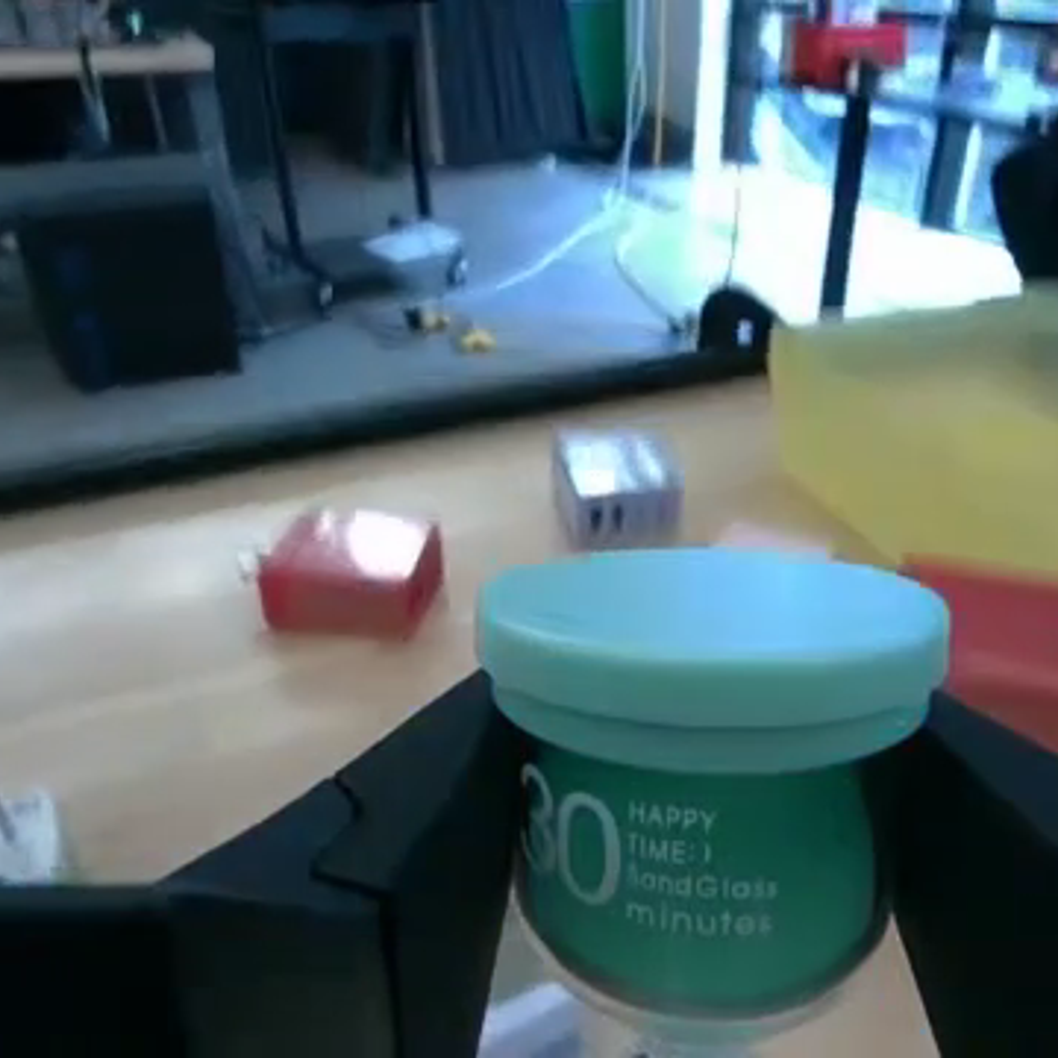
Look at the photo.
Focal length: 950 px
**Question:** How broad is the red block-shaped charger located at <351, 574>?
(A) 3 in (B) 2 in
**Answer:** B

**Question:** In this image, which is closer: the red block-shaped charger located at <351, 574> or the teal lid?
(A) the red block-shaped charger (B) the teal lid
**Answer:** B

